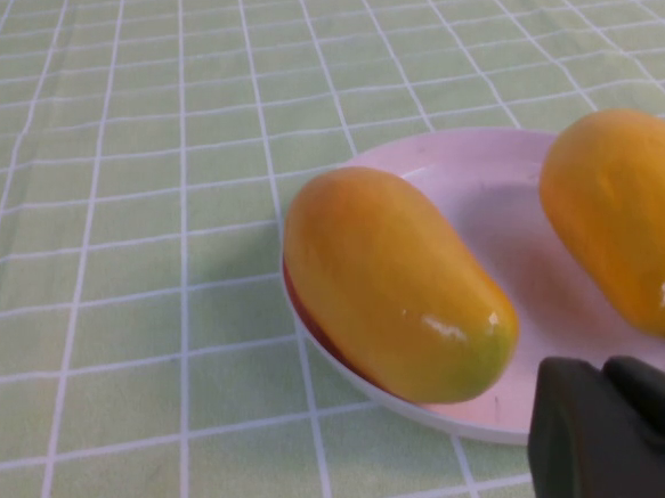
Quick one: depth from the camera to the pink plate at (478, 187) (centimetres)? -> 34.6
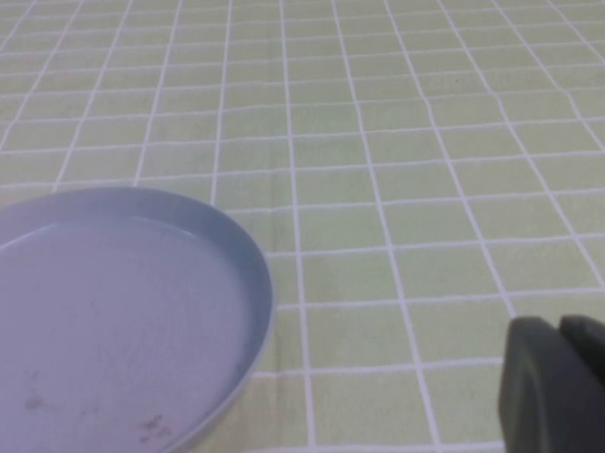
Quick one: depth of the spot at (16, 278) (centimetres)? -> 34.4
